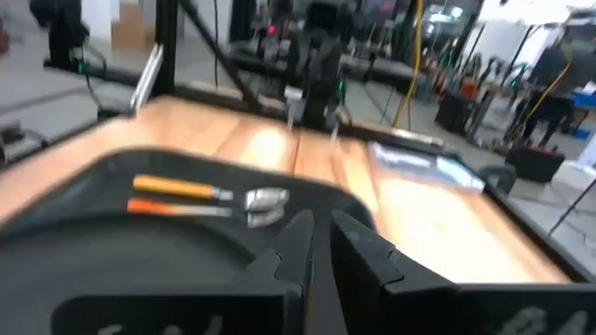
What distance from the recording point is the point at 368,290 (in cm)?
6.7

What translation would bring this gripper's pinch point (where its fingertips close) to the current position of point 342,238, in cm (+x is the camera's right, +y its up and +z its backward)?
(0.2, -0.2, 2.3)

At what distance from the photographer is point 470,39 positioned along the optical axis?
380.1cm

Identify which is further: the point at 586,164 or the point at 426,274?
the point at 586,164

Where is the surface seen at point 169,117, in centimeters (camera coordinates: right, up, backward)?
(-24.4, 9.8, -57.7)

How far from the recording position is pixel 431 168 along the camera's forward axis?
2.049ft

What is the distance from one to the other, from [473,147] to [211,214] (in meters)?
3.79

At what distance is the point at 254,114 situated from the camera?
2.300 ft

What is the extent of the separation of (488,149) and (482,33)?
1.51 metres

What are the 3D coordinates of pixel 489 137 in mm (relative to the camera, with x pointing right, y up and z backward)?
(2319, 379, -3608)

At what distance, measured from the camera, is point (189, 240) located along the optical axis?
301mm

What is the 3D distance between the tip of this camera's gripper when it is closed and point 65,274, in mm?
241

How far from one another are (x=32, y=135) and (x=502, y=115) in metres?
4.26

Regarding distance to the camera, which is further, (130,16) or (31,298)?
(130,16)

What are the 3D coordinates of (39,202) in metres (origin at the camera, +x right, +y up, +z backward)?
(-0.253, -0.033, -0.292)

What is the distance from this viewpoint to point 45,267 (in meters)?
0.24

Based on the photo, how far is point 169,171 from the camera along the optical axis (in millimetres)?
406

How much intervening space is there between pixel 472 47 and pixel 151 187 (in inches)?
177.31

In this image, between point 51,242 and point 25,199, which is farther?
point 25,199

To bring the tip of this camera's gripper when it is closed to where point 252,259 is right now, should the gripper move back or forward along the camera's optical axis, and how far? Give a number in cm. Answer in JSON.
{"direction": "forward", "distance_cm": 18.9}

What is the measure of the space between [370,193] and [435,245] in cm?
12.7

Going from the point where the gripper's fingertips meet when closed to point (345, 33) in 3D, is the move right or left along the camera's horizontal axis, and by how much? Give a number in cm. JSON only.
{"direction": "right", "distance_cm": 6.9}

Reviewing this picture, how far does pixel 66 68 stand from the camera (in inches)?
26.97

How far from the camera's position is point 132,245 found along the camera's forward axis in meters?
0.28

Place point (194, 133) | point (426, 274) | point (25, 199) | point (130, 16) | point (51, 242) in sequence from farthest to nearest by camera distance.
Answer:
point (130, 16) → point (194, 133) → point (25, 199) → point (51, 242) → point (426, 274)

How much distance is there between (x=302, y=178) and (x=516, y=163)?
3.25 meters

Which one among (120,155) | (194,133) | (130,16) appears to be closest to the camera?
(120,155)
